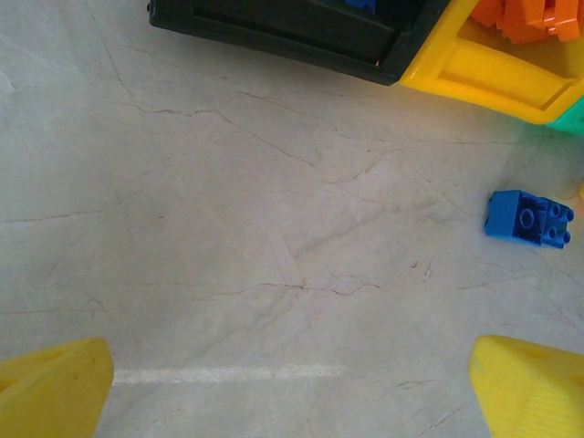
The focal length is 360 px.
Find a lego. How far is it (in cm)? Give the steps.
Position in the image: (522, 218)
Edge pixels: (525, 243), (533, 196)
Apparent span = sqrt((533 - 525)**2 + (243 - 196)**2) = 48 px
Actual span ~ 3.3 cm
Distance from the camera = focal length * actual span / apparent span = 360 * 3.3 / 48 = 24.8 cm
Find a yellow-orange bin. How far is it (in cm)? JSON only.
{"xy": [532, 81], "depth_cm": 20.1}
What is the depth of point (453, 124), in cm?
23.8
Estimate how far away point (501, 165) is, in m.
0.26
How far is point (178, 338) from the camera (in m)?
0.17
